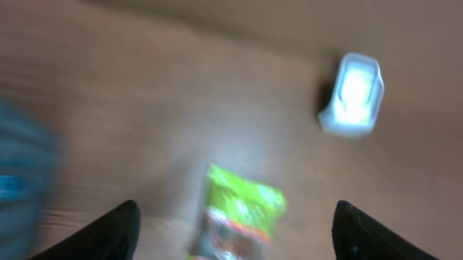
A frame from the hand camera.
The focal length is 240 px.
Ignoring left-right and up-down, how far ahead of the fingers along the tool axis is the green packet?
Ignoring sideways offset, the green packet is ahead of the fingertips along the tool axis by 26.5cm.
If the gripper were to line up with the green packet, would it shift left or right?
Relative to my fingers, the green packet is on my right.
